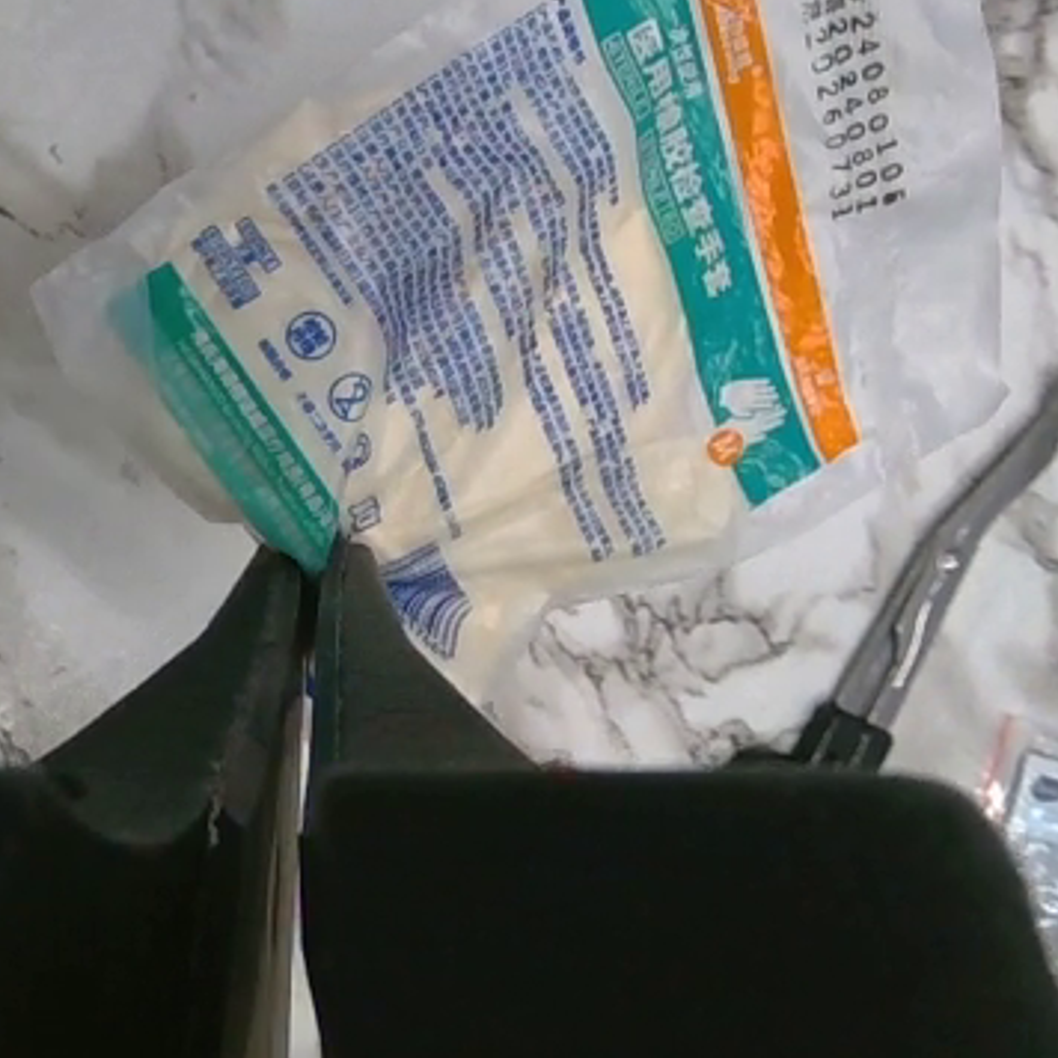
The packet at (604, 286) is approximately 11.7 cm in width.
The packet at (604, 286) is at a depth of 15.0 cm.
